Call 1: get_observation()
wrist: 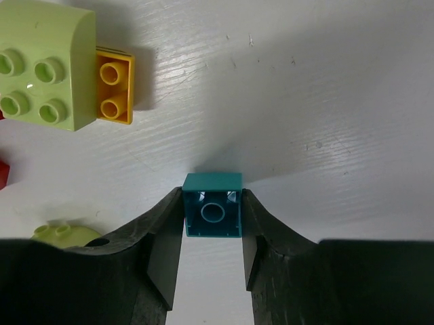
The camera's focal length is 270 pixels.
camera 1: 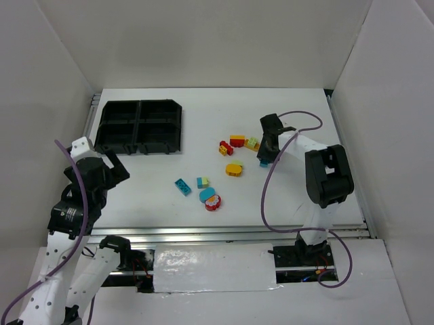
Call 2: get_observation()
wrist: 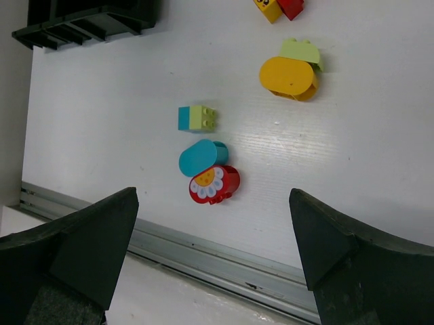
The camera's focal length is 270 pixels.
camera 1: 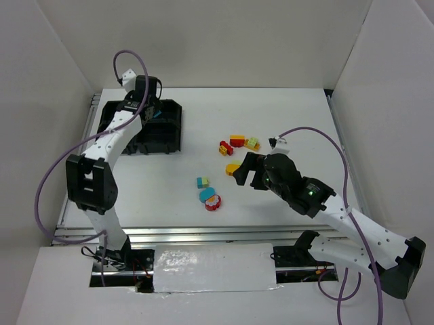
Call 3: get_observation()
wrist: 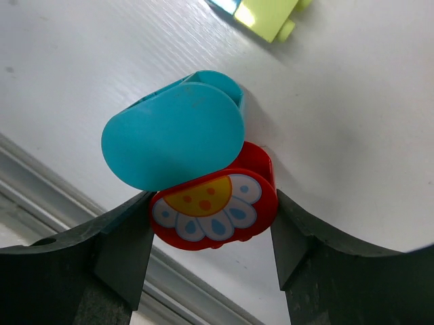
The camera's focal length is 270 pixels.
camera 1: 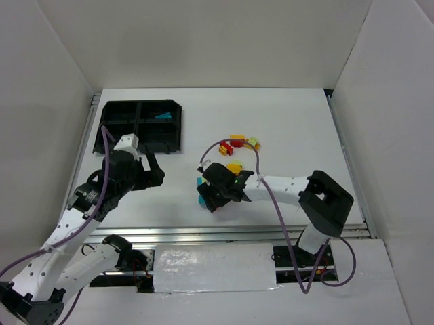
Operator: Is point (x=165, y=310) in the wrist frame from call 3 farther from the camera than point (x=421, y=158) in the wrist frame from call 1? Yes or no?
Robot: Yes.
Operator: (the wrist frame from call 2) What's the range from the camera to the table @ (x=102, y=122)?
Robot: Roughly 0.491 m.
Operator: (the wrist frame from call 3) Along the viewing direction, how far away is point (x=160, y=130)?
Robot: Roughly 0.103 m.
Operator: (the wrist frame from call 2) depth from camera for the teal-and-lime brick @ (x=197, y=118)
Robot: Roughly 0.351 m.
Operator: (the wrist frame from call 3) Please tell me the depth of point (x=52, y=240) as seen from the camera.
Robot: Roughly 0.078 m.
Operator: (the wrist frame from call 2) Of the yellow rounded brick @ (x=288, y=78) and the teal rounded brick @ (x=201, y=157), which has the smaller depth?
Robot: The yellow rounded brick.
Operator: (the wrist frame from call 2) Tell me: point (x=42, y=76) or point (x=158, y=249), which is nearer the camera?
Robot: Point (x=158, y=249).
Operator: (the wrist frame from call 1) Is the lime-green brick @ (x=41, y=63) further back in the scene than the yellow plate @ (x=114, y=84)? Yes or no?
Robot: No.
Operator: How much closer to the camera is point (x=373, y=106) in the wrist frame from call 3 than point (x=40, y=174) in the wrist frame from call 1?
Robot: 0.028 m.
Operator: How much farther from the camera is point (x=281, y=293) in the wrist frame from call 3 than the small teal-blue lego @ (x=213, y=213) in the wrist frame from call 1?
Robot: 0.054 m.
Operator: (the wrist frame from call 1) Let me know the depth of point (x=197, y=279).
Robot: Roughly 0.200 m.
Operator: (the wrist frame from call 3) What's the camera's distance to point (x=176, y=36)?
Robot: Roughly 0.142 m.
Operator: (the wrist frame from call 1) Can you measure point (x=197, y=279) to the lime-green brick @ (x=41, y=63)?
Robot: Roughly 0.170 m.
